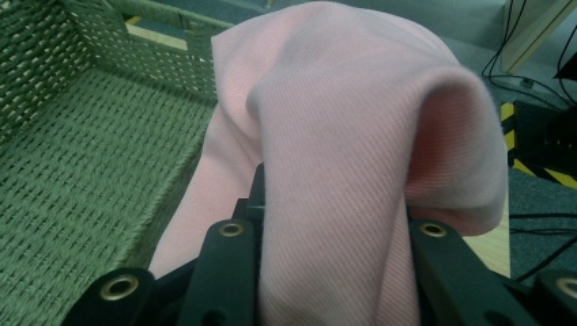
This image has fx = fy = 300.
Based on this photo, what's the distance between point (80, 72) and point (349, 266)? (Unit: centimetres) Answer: It comes to 45.1 centimeters.
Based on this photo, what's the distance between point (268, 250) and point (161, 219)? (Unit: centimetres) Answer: It comes to 14.9 centimeters.
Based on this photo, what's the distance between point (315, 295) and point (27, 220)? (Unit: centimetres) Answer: It comes to 34.5 centimeters.
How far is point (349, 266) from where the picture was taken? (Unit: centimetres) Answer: The depth is 6.3 centimeters.
